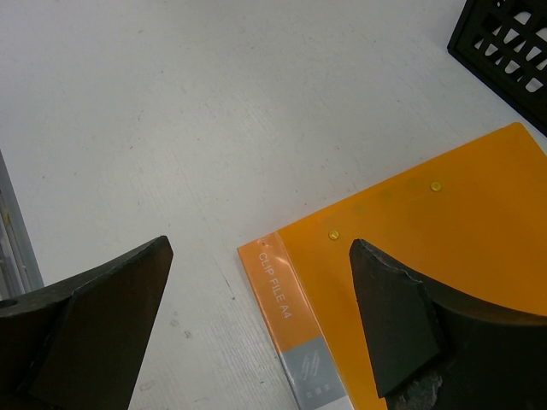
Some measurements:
[request] What distance is the spot at pixel [286, 149] from the camera at in meters? A rough figure will do.
[reply] 0.30 m
[request] Can you tell how far the spot at pixel [301, 369] is from the camera in meters? A rough figure will do.
[reply] 0.24 m
[request] In this picture, how far from the camera is the spot at pixel [195, 124] in meters? A rough figure will do.
[reply] 0.33 m
[request] Out of the spot at pixel [75, 395] and the spot at pixel [335, 31], which is closer in?
[reply] the spot at pixel [75, 395]
[request] Which is farther out, the spot at pixel [412, 325] or the spot at pixel [236, 211]?
[reply] the spot at pixel [236, 211]
[request] how far away is the spot at pixel [286, 149] from the spot at pixel [301, 369]
Measure in meters. A rough figure will do.
[reply] 0.18 m
